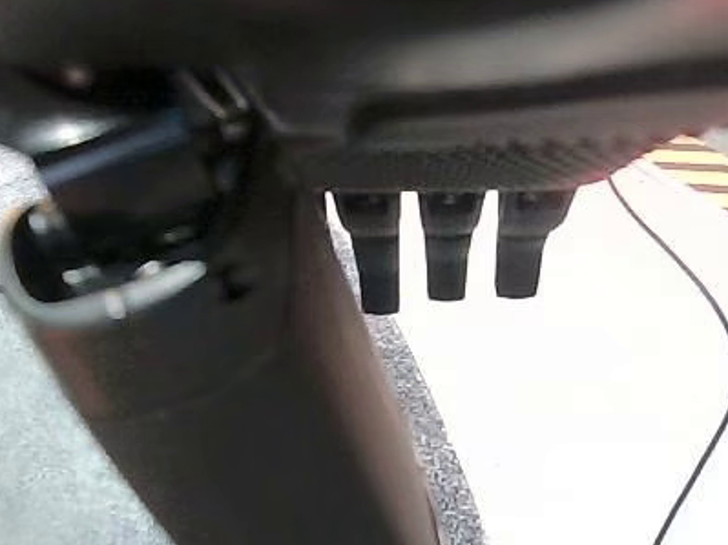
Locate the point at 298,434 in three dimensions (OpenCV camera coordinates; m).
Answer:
(-0.008, 0.019, 0.062)

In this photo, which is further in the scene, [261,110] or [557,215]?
[557,215]

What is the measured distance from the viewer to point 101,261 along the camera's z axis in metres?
0.06

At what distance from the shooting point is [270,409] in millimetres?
59

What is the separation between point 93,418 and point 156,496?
1.2 centimetres

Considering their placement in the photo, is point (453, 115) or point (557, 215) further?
point (557, 215)

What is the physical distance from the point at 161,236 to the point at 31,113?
1.5cm

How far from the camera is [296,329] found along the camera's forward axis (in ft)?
0.19

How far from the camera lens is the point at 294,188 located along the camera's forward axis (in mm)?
61

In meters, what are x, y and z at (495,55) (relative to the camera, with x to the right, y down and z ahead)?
(0.012, -0.019, 0.051)

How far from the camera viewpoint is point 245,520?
0.06m

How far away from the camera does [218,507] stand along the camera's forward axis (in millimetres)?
62

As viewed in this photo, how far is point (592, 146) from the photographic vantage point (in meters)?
0.06

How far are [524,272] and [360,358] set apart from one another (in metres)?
0.07

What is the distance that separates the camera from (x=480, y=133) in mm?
58

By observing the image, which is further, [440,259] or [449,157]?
[440,259]

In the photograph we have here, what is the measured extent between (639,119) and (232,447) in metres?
0.06

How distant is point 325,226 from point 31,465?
1.968ft

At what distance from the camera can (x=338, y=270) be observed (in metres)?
0.07

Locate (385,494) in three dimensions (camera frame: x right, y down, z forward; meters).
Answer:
(0.003, 0.031, 0.072)
